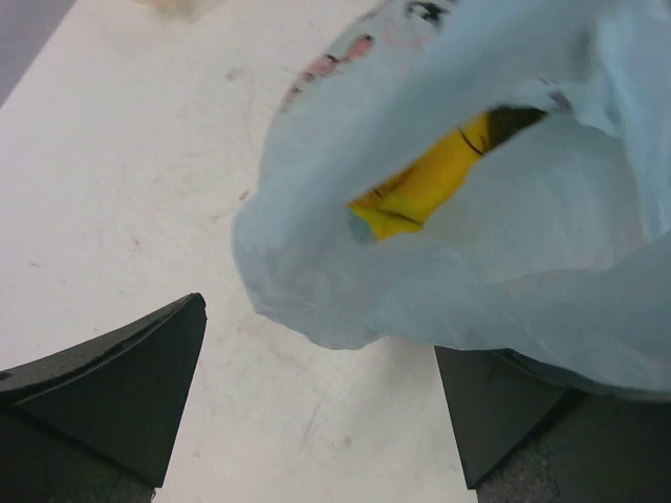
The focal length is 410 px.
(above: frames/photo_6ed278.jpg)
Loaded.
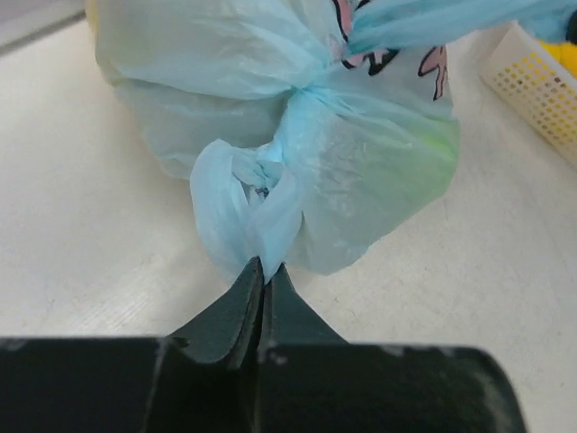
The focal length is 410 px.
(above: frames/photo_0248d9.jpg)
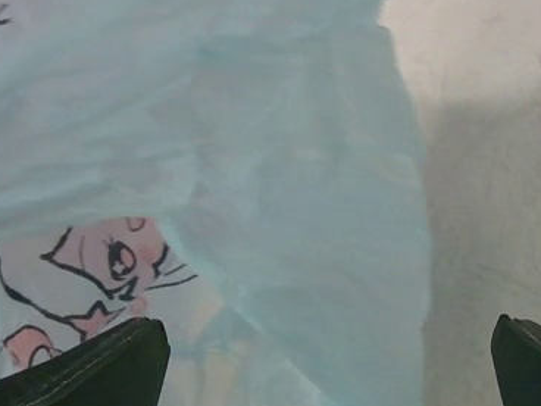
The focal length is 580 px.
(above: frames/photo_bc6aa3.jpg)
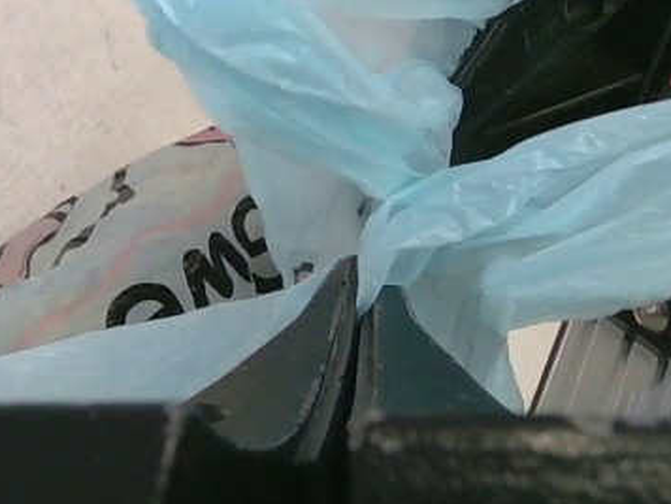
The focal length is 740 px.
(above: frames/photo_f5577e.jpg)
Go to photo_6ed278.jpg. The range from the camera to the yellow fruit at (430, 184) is 0.254 m.
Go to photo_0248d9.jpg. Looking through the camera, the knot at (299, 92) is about 0.228 m away.
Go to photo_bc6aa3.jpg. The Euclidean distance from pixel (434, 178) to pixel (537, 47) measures 0.103 m.
